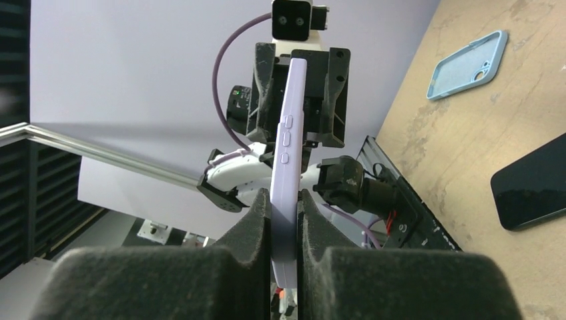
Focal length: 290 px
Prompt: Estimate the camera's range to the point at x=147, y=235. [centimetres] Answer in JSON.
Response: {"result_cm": 121.7}

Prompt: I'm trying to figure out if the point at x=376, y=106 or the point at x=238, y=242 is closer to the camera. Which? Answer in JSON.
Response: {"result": "point at x=238, y=242"}

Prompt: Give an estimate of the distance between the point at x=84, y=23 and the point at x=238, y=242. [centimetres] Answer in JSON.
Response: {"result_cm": 86.9}

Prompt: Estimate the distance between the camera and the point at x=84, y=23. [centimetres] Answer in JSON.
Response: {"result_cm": 70.0}

